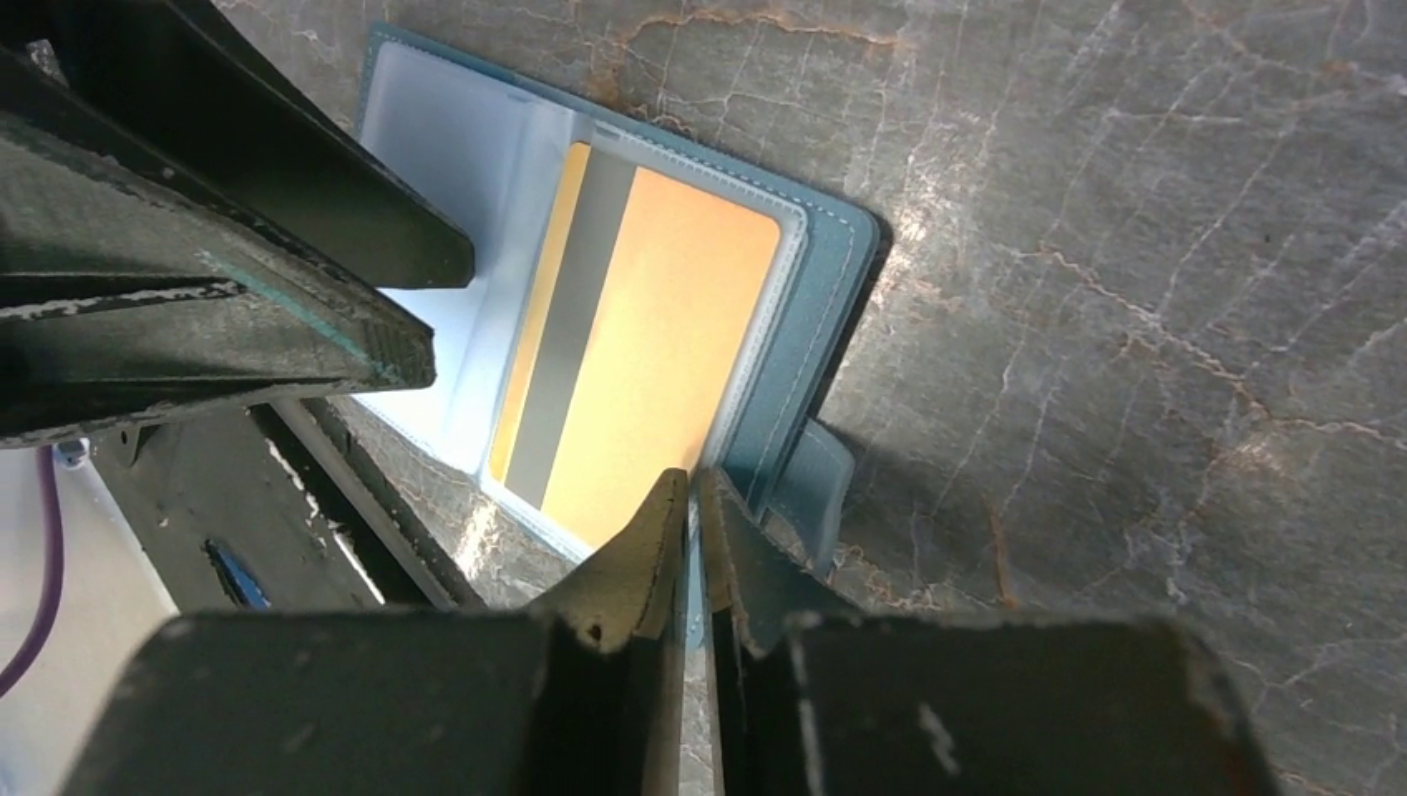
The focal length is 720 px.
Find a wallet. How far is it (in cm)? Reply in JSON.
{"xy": [637, 332], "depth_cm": 15.5}
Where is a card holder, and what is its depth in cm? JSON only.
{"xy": [472, 128], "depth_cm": 17.5}
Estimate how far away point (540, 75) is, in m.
0.17
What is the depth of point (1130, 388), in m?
0.11
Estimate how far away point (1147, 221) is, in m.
0.11
